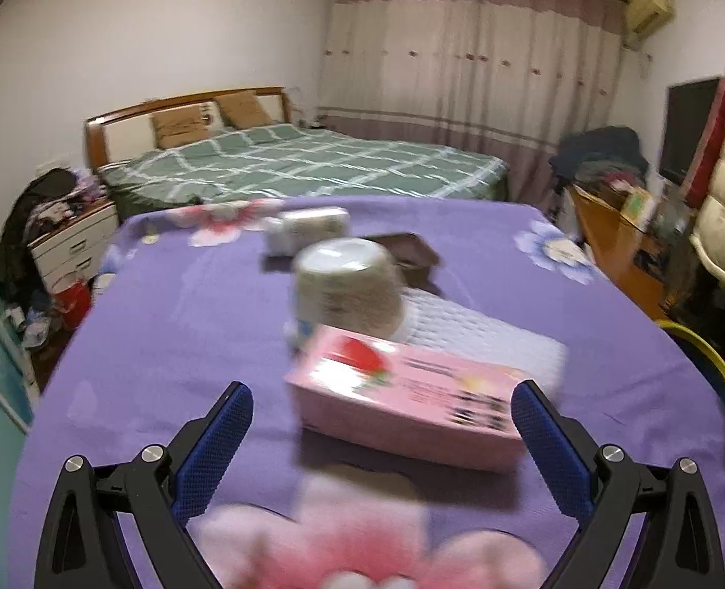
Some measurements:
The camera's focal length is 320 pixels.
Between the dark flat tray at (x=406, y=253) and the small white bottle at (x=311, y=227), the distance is 0.098 metres.
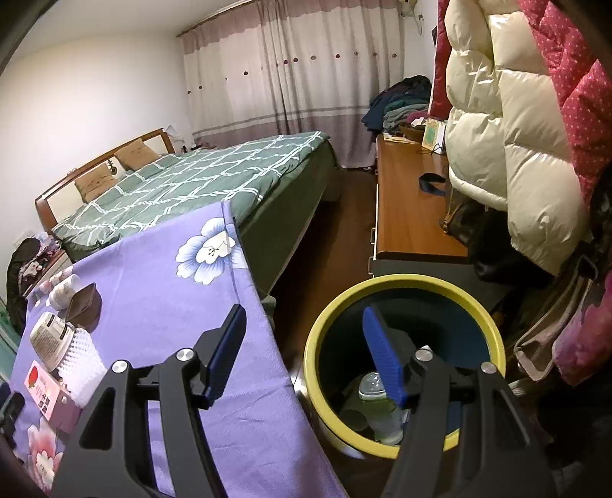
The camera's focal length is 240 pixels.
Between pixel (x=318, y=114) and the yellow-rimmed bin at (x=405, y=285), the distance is 2.748 metres.
